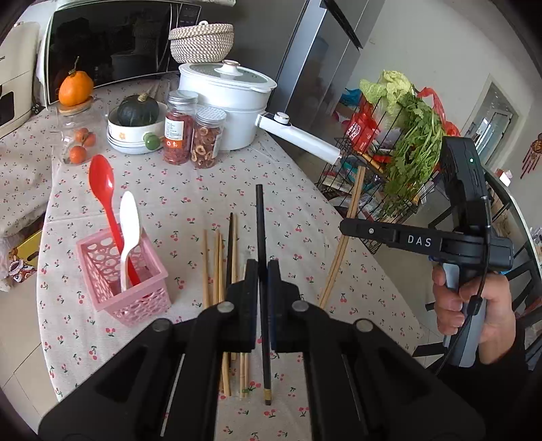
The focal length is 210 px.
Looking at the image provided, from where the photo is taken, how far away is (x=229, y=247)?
0.312 metres

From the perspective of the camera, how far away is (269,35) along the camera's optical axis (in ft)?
1.639

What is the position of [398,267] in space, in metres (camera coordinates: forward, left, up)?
(0.920, -0.734, -0.292)

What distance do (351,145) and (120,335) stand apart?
628 mm

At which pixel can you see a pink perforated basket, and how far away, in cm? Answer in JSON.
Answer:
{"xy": [102, 271], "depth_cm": 18.5}

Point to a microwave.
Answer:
(108, 44)

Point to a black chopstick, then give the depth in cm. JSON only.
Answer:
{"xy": [260, 231], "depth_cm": 13.5}

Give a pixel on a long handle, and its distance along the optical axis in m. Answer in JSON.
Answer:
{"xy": [302, 139], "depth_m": 0.438}

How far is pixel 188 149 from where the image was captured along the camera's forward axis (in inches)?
15.54

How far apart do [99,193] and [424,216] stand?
6.852ft

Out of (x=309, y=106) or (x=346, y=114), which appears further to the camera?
(x=346, y=114)

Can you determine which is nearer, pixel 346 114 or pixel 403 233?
pixel 403 233

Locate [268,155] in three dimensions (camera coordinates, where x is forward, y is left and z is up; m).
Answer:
(0.531, -0.018, 0.151)

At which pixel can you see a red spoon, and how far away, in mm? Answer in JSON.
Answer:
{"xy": [102, 180], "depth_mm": 150}

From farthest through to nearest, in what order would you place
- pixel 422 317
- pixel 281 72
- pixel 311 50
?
pixel 422 317 > pixel 281 72 > pixel 311 50

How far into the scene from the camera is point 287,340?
0.212 ft

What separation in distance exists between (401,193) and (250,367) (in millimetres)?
441

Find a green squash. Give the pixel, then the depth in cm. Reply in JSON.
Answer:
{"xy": [138, 111], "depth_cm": 33.5}

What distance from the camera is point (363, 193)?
53.7cm

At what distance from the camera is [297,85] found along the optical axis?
58.1 centimetres

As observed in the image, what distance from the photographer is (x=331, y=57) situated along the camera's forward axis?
25.17 inches

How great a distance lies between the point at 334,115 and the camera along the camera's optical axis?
235.2 centimetres

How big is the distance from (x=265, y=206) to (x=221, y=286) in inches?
7.43
